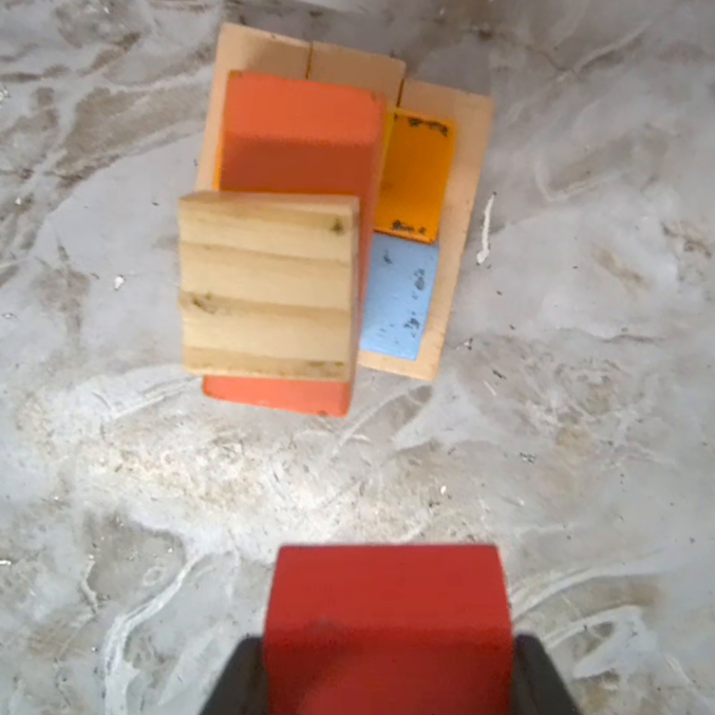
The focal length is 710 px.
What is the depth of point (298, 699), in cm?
8.6
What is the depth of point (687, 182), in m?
0.201
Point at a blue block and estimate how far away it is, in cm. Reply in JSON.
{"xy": [400, 259], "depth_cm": 17.9}
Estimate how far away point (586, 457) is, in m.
0.218
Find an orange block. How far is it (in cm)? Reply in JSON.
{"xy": [421, 135], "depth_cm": 17.4}
